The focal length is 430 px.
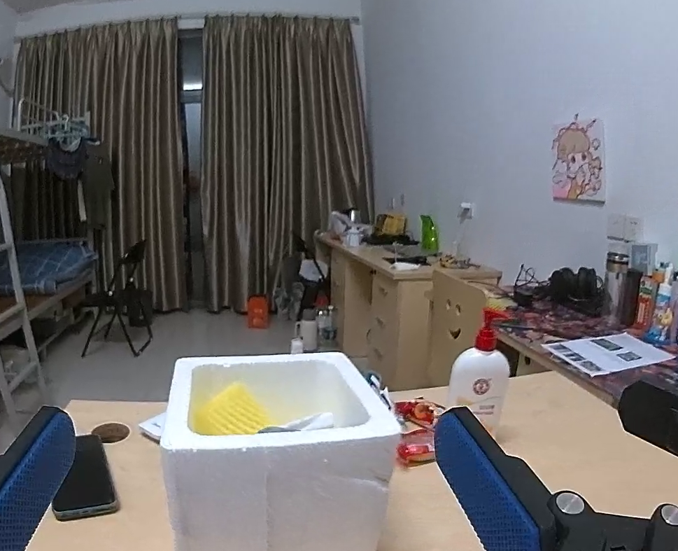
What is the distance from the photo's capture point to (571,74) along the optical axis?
1374 mm

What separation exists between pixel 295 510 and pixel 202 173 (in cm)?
358.9

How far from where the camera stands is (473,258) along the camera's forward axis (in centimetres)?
226.2

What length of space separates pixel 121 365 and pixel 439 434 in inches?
109.00

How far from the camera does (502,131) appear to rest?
1.902 metres

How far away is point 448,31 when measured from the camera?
2.230 meters

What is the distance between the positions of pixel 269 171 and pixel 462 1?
7.293ft

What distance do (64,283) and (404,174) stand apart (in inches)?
104.27

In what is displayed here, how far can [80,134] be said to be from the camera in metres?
2.452

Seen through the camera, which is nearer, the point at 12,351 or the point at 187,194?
the point at 12,351

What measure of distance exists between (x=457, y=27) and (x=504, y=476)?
102.37 inches

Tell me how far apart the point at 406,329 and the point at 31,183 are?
3.450m

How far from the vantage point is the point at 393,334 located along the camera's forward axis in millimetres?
1971

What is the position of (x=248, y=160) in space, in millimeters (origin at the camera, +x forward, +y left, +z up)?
(3557, 758, 991)

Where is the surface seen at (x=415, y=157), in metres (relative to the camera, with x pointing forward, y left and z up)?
(2.922, -0.554, 0.818)

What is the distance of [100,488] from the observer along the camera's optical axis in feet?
1.261

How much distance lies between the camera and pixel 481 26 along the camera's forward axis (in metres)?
1.894

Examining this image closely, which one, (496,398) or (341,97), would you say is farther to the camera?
(341,97)

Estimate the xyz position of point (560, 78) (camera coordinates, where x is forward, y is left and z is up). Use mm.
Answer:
(1442, -931, 774)

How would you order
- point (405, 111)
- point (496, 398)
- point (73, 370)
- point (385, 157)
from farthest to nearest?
point (385, 157) → point (405, 111) → point (73, 370) → point (496, 398)

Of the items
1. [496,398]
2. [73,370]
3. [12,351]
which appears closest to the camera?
[496,398]

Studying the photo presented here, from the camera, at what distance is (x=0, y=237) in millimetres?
2896

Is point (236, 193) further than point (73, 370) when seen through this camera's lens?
Yes
